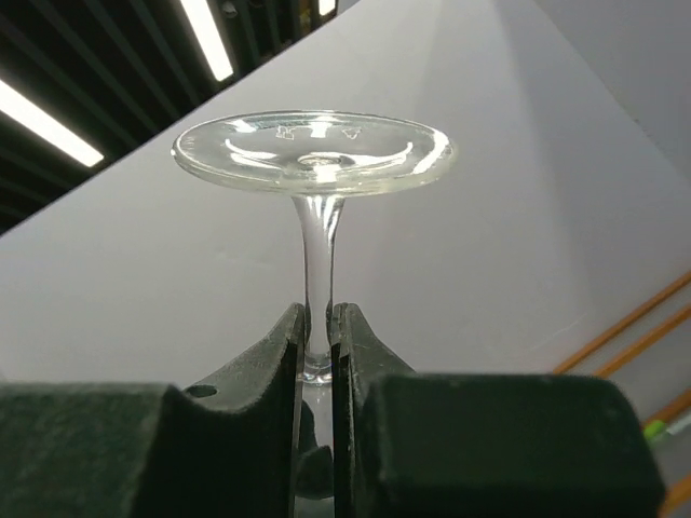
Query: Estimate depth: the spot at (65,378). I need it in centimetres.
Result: 61.7
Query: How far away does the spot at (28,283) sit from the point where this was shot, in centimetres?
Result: 63.4
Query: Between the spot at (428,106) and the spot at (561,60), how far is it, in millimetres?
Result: 234
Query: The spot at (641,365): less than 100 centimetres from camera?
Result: Yes
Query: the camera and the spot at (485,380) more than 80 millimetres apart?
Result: No
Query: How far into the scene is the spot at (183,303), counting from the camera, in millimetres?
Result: 635
